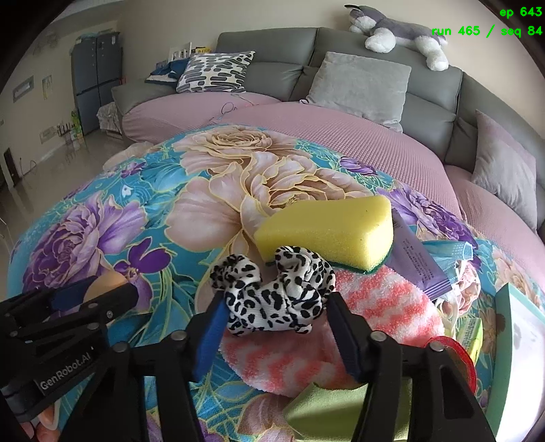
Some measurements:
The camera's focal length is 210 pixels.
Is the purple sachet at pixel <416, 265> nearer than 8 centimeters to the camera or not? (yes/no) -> No.
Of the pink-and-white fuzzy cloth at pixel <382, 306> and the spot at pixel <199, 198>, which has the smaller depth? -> pink-and-white fuzzy cloth at pixel <382, 306>
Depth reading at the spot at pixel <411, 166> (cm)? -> 38.4
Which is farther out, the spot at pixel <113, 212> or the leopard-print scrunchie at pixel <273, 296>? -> spot at pixel <113, 212>
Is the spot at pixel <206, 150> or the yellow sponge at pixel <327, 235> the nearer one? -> yellow sponge at pixel <327, 235>
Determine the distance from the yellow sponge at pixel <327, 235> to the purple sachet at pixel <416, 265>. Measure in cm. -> 7.7
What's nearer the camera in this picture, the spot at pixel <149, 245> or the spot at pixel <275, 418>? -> spot at pixel <275, 418>
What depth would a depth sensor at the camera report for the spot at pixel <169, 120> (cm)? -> 63.4
